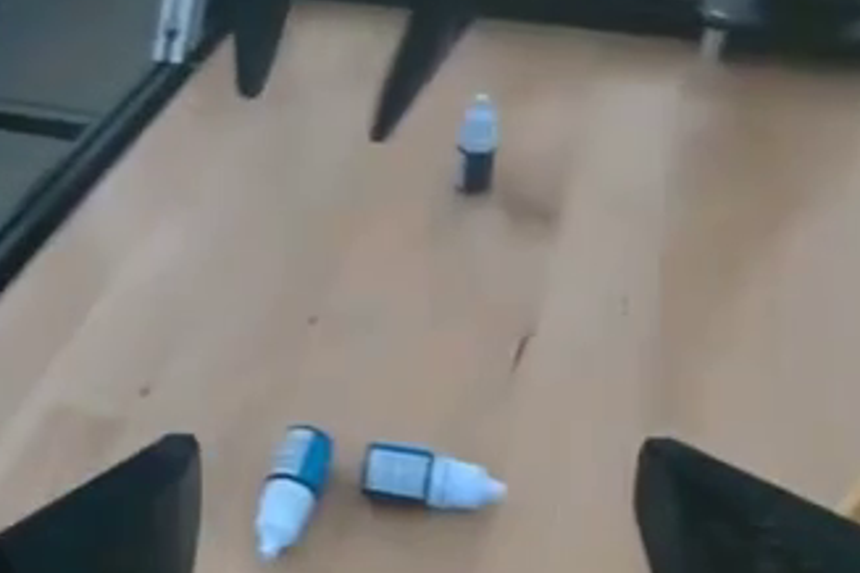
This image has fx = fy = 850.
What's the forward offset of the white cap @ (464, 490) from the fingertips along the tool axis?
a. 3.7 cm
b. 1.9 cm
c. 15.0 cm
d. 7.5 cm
c
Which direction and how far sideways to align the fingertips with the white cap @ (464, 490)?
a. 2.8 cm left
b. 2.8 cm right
b
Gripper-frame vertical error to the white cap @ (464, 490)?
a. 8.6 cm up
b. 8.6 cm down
b
